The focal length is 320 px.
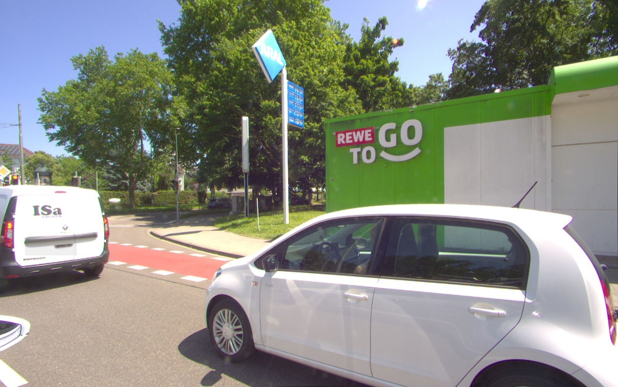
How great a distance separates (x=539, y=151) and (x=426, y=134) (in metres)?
2.57

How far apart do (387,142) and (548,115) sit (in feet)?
12.3

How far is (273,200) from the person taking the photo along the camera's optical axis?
96.3 feet

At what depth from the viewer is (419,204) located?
8741 mm

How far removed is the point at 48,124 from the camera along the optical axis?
112 feet

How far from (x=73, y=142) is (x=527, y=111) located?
48199mm

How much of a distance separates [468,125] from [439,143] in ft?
2.59

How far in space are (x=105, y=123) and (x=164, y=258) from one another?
34.6m

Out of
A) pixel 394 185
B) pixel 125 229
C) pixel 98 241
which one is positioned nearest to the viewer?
pixel 98 241

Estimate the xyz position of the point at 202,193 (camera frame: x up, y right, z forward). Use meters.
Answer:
(1.26, -22.16, 65.45)

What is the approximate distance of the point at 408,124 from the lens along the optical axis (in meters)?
8.76

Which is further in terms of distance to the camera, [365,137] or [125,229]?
[125,229]

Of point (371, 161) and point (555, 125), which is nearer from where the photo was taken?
point (555, 125)

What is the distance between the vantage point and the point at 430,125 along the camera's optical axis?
28.1 ft

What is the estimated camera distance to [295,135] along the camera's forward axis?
16.6m

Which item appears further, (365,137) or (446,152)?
(365,137)

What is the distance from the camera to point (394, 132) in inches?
358

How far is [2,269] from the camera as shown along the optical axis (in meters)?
5.03

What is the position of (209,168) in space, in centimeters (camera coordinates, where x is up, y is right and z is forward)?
(212, -713, 2261)

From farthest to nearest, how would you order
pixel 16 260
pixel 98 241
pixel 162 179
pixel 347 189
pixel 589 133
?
pixel 162 179 → pixel 347 189 → pixel 589 133 → pixel 98 241 → pixel 16 260

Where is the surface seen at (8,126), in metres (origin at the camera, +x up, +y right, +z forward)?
(7.12, -30.70, 32.23)

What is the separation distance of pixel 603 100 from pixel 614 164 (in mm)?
1354

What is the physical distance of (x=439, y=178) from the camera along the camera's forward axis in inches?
333
